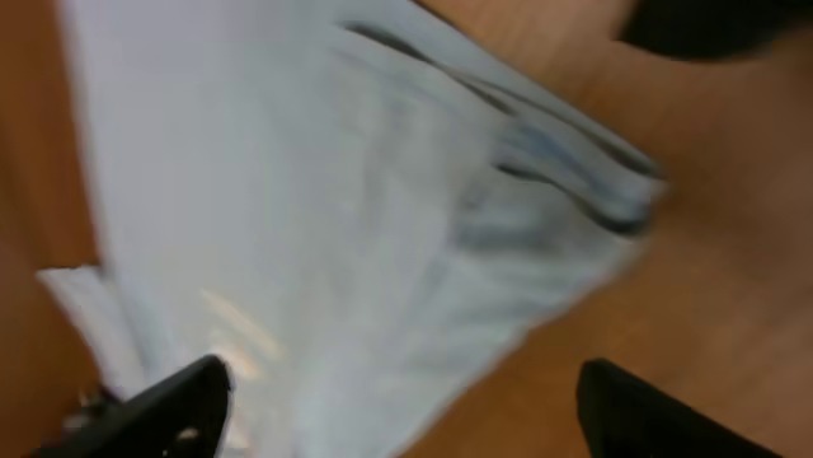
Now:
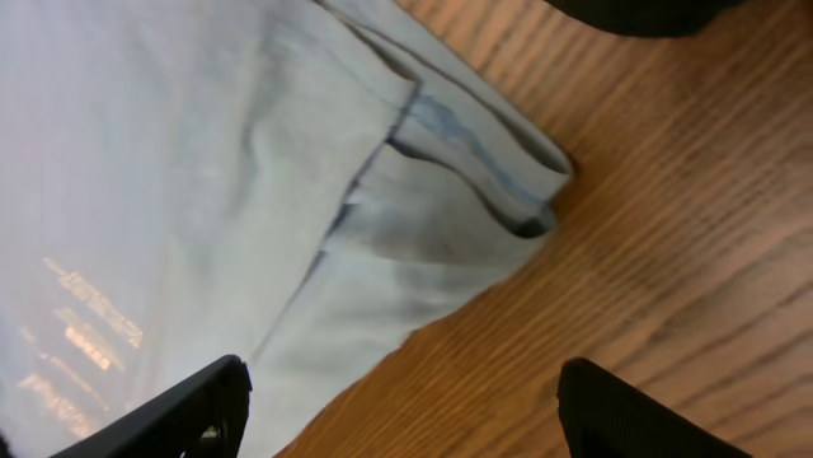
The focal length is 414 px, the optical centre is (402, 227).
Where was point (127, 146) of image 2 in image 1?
[272, 193]
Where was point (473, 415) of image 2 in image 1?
hidden
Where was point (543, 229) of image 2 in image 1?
[648, 229]
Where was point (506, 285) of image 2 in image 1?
[617, 282]
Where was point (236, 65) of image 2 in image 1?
[363, 120]
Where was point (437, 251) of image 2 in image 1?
[549, 257]
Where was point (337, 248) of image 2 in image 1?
[456, 262]
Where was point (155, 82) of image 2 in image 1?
[295, 140]
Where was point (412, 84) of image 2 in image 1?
[513, 118]
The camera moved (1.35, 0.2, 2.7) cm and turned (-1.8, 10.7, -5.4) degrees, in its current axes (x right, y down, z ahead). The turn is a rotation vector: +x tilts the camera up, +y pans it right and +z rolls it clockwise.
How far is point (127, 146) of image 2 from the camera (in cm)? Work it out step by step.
Match in image 1: (272, 193)
Lens distortion: small
With the camera's turn undone = (272, 193) rotated by (1.8, -10.7, 5.4) degrees = (185, 160)
Parallax in x = 185 - 127 = 58 px
Pixels from centre = 185 - 402 = -217 px
Depth = (focal length * move right - pixels from centre * move ahead) / parallax = (414 * 1.35 - (-217) * 2.7) / 58 = (558.9 - (-585.9)) / 58 = 1144.8 / 58 = 19.7 cm
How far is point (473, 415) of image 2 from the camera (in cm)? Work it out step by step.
Match in image 1: hidden, so can't triangulate
Depth by eye ≈ 17.2 cm
